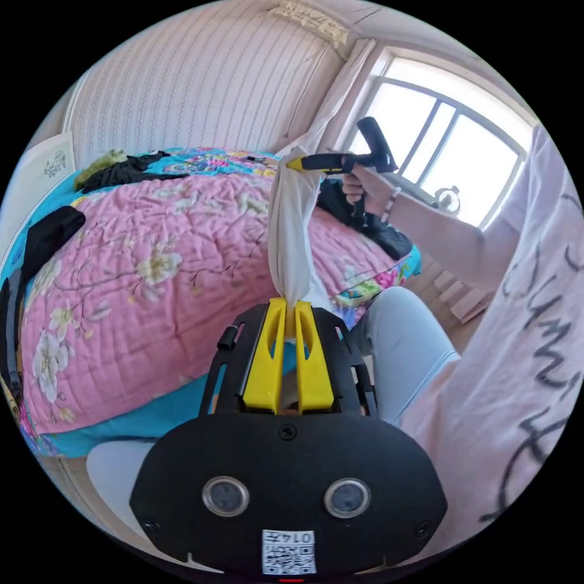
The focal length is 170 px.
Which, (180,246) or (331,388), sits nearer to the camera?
(331,388)

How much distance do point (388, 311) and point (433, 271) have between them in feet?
5.340

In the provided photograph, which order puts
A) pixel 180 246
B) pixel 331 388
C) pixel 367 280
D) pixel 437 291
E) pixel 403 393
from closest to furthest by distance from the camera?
pixel 331 388 < pixel 403 393 < pixel 180 246 < pixel 367 280 < pixel 437 291

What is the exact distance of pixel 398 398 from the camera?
13.20 inches

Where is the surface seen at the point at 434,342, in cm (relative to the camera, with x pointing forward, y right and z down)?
(37.6, 39.4, 12.3)

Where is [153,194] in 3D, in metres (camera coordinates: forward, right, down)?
(0.529, -0.626, -0.462)

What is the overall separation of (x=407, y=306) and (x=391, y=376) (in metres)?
0.235

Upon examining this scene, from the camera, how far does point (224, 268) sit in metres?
0.415

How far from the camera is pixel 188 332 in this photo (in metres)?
0.298

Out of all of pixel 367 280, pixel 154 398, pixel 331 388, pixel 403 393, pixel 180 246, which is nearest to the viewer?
pixel 331 388

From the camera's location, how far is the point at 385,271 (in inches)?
29.62

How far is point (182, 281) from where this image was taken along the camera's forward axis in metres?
0.352

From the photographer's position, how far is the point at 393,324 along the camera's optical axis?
484 millimetres

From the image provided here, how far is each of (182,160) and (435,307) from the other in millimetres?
2913

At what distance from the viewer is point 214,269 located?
1.320ft

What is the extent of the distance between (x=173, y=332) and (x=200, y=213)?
48.7 cm

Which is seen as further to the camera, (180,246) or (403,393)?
(180,246)

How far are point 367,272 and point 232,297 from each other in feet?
1.782

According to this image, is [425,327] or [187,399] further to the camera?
[425,327]

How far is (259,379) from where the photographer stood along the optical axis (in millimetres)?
69

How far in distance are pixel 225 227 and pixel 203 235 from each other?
9.1 cm

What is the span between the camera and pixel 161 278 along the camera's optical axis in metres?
0.334

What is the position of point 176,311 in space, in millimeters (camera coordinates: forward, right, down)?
(309, -244, 28)
